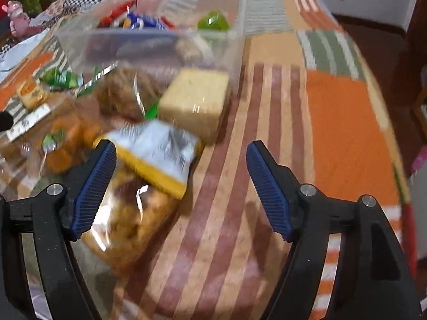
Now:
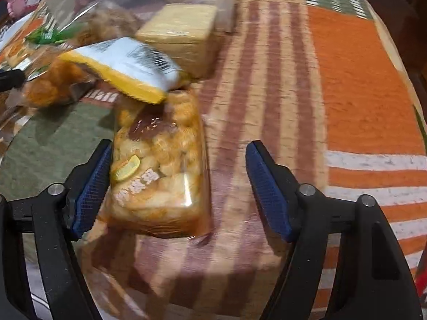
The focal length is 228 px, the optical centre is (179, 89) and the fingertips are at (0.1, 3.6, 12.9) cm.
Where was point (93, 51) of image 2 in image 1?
[126, 140]
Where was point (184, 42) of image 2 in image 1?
[200, 115]
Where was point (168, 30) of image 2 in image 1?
[185, 102]
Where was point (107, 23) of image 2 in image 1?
[125, 82]
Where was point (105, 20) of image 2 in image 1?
[123, 79]
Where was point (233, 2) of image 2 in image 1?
[240, 63]
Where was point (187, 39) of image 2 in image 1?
[203, 114]
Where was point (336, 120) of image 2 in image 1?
[324, 185]
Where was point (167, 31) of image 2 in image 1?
[185, 103]
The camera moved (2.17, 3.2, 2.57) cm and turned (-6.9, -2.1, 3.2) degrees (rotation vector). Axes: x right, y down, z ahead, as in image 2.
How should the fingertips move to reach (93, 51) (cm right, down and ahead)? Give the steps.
Same point in image 1: (126, 140)
Lens distortion: too large to triangulate
Depth ≈ 11.8 cm
Right of the camera ≈ -4.8 cm
Down from the camera ≈ -2.1 cm
From the fingertips = (right, down, depth) − fingertips = (-4.8, -2.1, 11.8) − (0.1, 3.6, 12.9) = (-4.9, -5.7, -1.1) cm
Between the fingers? no
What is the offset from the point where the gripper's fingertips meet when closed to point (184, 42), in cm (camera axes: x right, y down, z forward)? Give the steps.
Same point in image 1: (200, 115)
Lens distortion: small
Without the rotation = (200, 115) rotated by (6.9, 2.1, -3.2) degrees = (209, 86)
Disparity in y = 86 − 42 = 44 px
Pixels from centre = 86 − 89 = -3 px
Depth = (focal length × move down − pixels from centre × move ahead) / disparity = (228 × 3.2 − (-3) × 2.57) / 44 = (729.6 − (-7.71)) / 44 = 737.31 / 44 = 16.8 cm
Right of the camera = (x − centre x) × depth / focal length = (184 − 179) × 16.8 / 228 = 0.4 cm
Down from the camera = (y − centre y) × depth / focal length = (42 − 89) × 16.8 / 228 = -3.5 cm
From the fingertips = (right, down, depth) − fingertips = (0.4, -3.5, 16.8) − (0.1, 3.6, 12.9) = (0.3, -7.1, 3.9) cm
Between the fingers? no
